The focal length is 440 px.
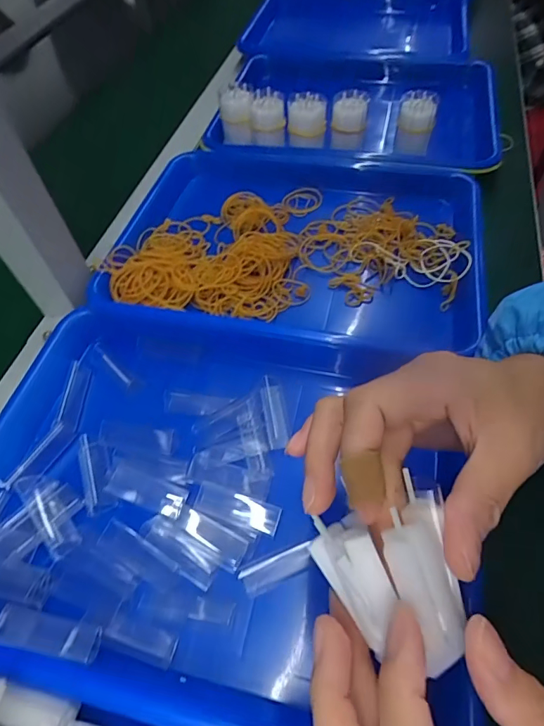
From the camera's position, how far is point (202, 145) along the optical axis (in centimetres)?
50.2

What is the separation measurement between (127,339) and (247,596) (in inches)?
8.33

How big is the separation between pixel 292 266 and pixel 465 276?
15.0cm

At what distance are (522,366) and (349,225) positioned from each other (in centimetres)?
26.1

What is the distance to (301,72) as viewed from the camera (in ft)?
1.987

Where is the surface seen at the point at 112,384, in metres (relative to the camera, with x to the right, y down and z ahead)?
(-0.126, 0.017, 0.344)

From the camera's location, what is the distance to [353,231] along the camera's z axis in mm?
430

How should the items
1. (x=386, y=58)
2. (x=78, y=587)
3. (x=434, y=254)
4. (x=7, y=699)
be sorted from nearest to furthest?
(x=7, y=699)
(x=78, y=587)
(x=434, y=254)
(x=386, y=58)

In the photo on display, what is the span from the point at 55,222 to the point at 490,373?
32.7 cm

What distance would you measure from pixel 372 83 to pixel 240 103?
0.232 metres

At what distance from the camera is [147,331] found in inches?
13.96

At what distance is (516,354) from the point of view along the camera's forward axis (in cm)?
24.0

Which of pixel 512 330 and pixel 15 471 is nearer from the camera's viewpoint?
pixel 512 330

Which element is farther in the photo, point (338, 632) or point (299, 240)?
point (299, 240)

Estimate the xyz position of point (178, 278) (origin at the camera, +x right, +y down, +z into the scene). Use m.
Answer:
(-0.082, -0.074, 0.385)

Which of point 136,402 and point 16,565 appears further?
point 136,402

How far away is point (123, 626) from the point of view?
0.827 ft

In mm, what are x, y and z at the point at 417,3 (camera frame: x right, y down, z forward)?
(236, -582, 708)

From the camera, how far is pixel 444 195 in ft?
1.459

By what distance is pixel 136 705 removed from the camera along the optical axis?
0.216 m

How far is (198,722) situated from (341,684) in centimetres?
10.0

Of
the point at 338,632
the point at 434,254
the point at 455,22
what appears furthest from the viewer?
the point at 455,22

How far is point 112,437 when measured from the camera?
0.312 metres
